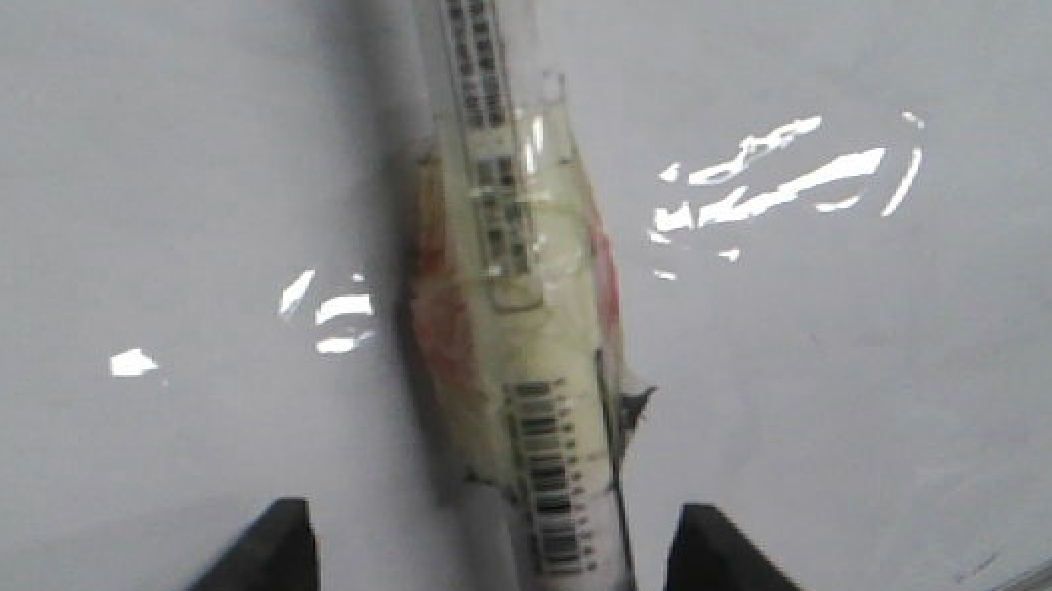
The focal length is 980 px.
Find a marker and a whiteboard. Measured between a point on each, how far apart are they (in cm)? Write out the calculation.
Marker: pixel (515, 299), depth ~ 11.6 cm
Whiteboard: pixel (848, 69), depth ~ 16.6 cm
Gap across the image ~ 6.8 cm
Depth gap = 16.6 - 11.6 = 5.0 cm
Total distance = sqrt(gap across the image**2 + depth gap**2) = sqrt(6.8**2 + 5.0**2) = 8.4 cm
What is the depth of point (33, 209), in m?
0.118
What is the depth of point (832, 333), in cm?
16.8
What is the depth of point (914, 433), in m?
0.177
